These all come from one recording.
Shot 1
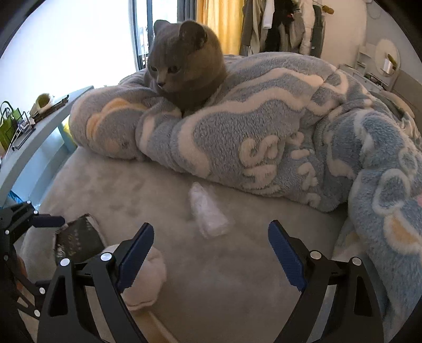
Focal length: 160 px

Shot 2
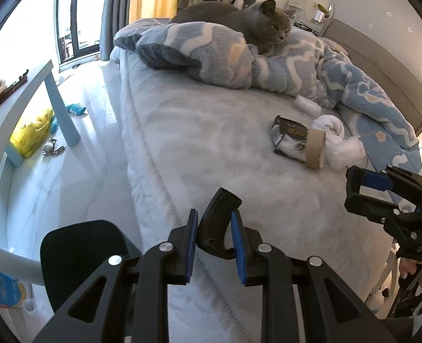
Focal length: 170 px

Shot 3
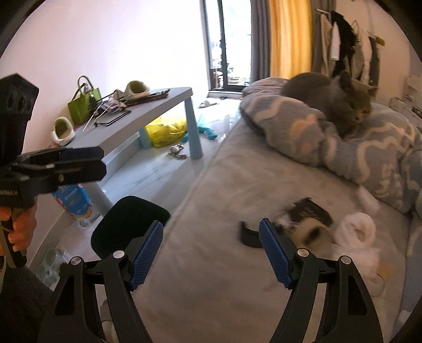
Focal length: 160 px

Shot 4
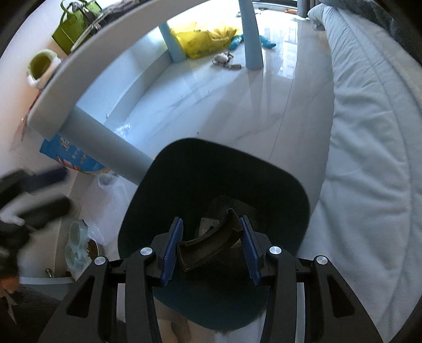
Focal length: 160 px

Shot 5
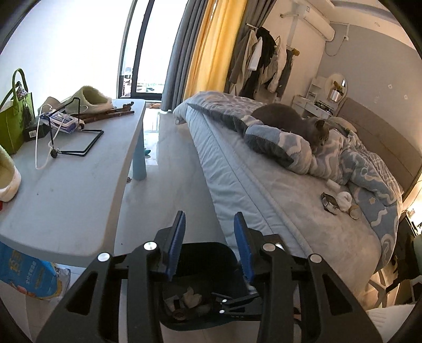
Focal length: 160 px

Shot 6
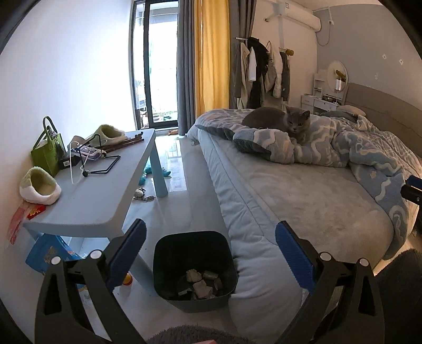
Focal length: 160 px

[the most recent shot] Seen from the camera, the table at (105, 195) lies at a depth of 36.1 cm.
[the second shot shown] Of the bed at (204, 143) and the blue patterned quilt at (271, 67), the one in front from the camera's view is the bed.
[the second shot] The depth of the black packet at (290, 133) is 19.4 cm.
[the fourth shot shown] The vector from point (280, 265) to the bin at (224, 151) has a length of 16.3 cm.
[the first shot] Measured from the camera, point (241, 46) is 120.1 cm away.
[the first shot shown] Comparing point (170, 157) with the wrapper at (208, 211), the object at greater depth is point (170, 157).
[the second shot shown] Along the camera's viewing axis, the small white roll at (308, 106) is 29.4 cm out.
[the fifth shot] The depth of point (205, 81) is 164.4 cm.
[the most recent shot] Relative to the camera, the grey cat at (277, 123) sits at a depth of 60.1 cm.
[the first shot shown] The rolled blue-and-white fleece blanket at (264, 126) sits 16.1 cm from the camera.
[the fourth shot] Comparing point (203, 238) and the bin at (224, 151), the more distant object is the bin at (224, 151).
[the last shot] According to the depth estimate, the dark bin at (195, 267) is 58.9 cm from the camera.
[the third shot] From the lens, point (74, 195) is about 60.7 cm away.
